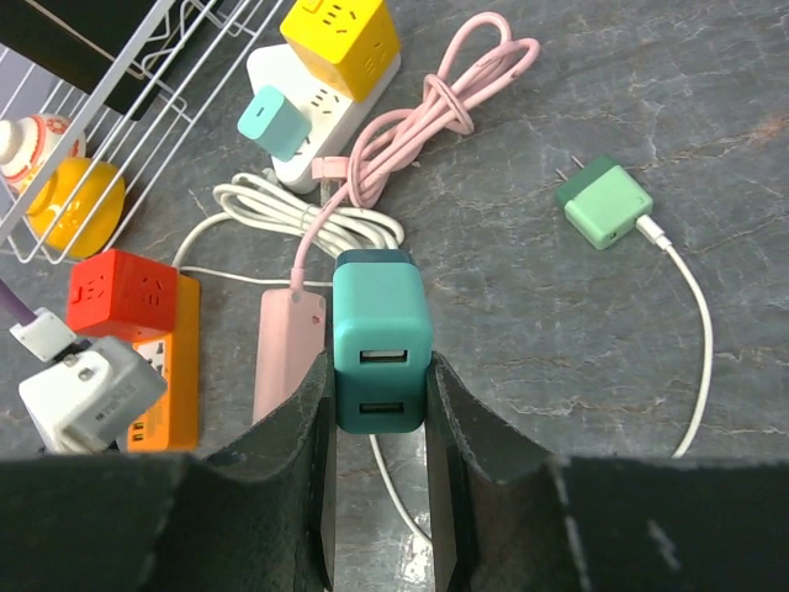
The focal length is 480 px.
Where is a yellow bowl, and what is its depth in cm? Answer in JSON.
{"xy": [44, 209], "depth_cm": 47.0}
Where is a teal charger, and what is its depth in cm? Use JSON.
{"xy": [382, 315], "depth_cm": 12.5}
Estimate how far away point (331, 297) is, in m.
0.391
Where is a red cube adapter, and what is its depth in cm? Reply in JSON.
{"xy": [121, 292], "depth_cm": 37.2}
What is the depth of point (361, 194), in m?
0.368
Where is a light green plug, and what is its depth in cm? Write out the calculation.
Pixel: (600, 200)
Edge pixels: (578, 174), (629, 230)
Size in the image = √((629 − 578)² + (230 − 174)²) = 76 px
True size ≈ 4.7 cm
Distance = focal length × true size ÷ size in the image = 480 × 4.7 ÷ 76 = 29.7 cm
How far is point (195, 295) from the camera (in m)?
0.448
